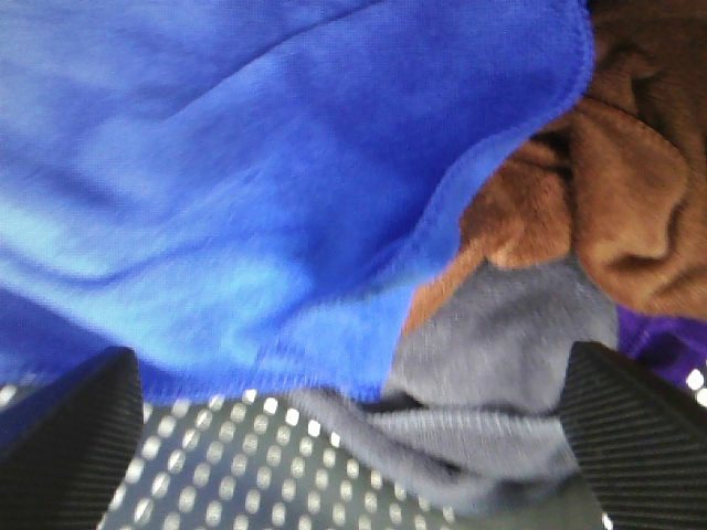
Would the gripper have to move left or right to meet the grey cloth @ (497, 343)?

right

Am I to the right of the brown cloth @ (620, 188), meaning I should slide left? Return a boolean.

False

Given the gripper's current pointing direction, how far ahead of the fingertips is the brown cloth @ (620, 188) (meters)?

0.056

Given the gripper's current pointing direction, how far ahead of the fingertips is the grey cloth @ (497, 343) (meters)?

0.060

